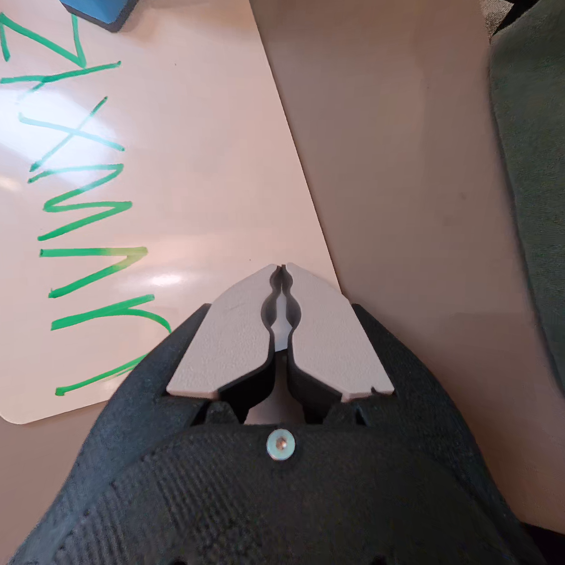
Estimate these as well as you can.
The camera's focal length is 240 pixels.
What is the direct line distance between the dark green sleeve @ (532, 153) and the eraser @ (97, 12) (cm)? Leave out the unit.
29
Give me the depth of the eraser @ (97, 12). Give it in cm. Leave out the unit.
16
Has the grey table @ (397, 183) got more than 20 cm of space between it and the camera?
no
